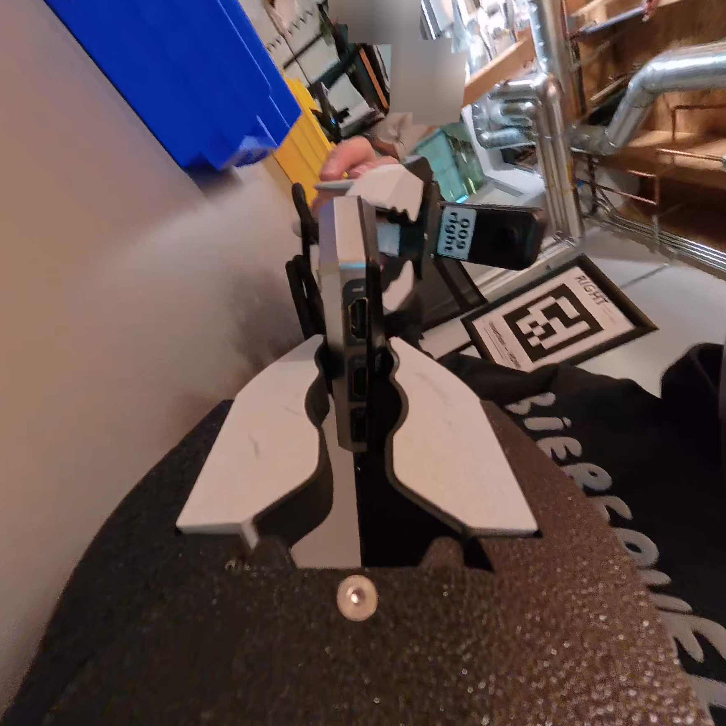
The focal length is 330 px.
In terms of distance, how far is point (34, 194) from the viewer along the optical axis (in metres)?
0.154

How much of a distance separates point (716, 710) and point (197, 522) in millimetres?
354

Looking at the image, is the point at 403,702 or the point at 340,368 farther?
the point at 340,368

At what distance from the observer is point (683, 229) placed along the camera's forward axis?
3.034 meters

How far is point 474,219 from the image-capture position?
27.1 centimetres

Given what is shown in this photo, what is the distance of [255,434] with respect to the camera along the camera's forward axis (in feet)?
0.266

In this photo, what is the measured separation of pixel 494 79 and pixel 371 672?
4.620 m

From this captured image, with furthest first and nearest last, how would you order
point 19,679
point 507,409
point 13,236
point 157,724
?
point 507,409, point 13,236, point 19,679, point 157,724

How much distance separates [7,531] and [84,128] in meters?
0.234

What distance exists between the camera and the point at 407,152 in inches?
123.23

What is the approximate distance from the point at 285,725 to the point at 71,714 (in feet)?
0.083

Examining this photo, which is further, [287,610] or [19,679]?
[19,679]

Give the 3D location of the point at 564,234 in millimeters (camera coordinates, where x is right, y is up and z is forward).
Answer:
(2248, 1432, 3784)

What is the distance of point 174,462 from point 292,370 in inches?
1.65

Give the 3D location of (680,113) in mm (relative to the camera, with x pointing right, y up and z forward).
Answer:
(2540, 1995, 2744)

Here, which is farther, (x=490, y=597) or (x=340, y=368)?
(x=340, y=368)

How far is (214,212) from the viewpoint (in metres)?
0.309

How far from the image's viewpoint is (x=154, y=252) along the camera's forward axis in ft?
0.680

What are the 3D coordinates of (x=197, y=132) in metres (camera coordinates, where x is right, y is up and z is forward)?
(-0.136, 0.188, 0.275)

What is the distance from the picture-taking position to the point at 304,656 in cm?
4.3

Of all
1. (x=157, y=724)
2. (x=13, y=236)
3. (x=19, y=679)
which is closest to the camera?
(x=157, y=724)

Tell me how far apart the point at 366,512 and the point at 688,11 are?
4.281 m

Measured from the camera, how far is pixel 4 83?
17.0cm
